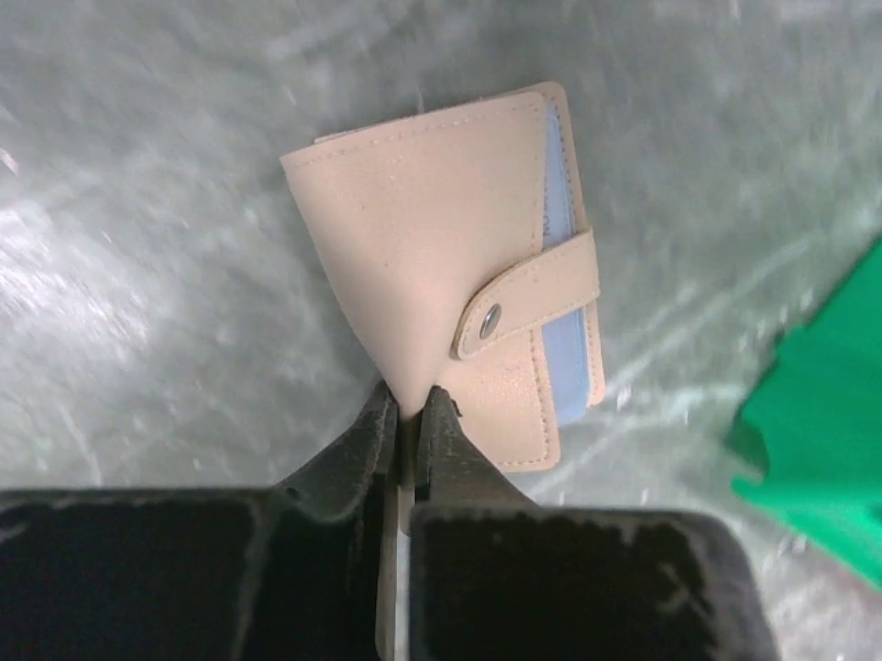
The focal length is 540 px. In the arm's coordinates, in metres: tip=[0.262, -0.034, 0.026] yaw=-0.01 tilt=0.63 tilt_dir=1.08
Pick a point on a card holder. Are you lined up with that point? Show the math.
Card holder: at (445, 219)
Where the gripper would land, going straight down: (444, 402)
Gap right in the image ≈ 0.000 m
Gap up in the image ≈ 0.050 m
Image right, in the arm's axes = (cos(yaw), sin(yaw)) = (cos(-0.01), sin(-0.01)) = (1.000, -0.010)
Image up, in the arm's axes = (-sin(yaw), cos(yaw)) = (0.010, 1.000)
Move = gap right * image right + gap up * image up = 0.000 * (1.000, -0.010) + 0.050 * (0.010, 1.000) = (0.001, 0.050) m
Goal = tip + move = (0.262, -0.034) + (0.001, 0.050) = (0.263, 0.016) m
Length of the move = sqrt(0.001^2 + 0.050^2) = 0.050 m
Lined up (within 0.02 m)? 0.050 >= 0.02, so no
